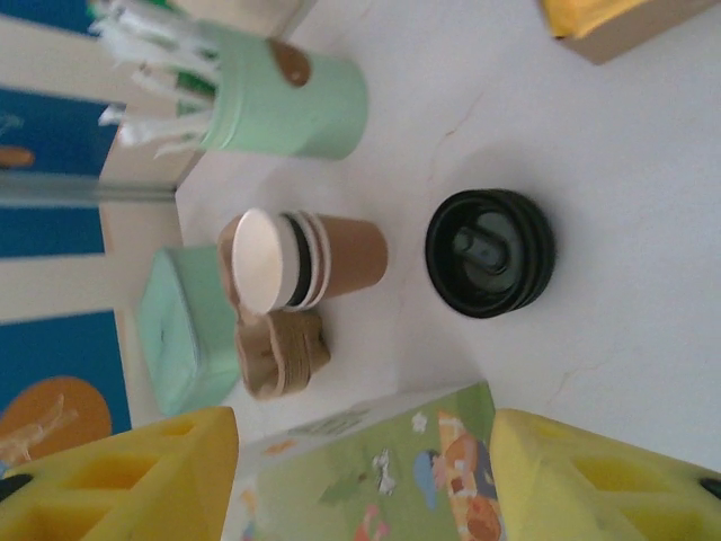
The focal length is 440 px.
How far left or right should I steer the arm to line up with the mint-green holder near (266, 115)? left by 3.3 inches
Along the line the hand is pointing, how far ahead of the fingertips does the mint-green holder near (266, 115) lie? 13.1 inches
